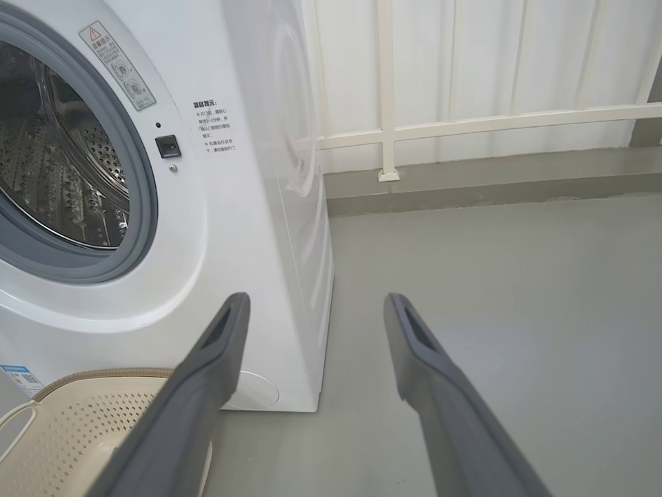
[request] Can you tell me whether pixel x=513, y=297 or pixel x=620, y=138 is closer to the camera? Answer in JSON.
[reply] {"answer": "pixel x=513, y=297"}
[request] Which of these is closer to the viewer: pixel x=527, y=417 or the railing @ x=485, y=120? Answer in JSON.
[reply] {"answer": "pixel x=527, y=417"}
[request] For the log: distance between the railing @ x=485, y=120 and pixel x=520, y=164, in centimetres? A rough figure will do. Answer in JSON.
[reply] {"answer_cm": 20}
[request] Which is further into the scene, pixel x=571, y=435 or pixel x=572, y=90? Answer in JSON.
[reply] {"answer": "pixel x=572, y=90"}
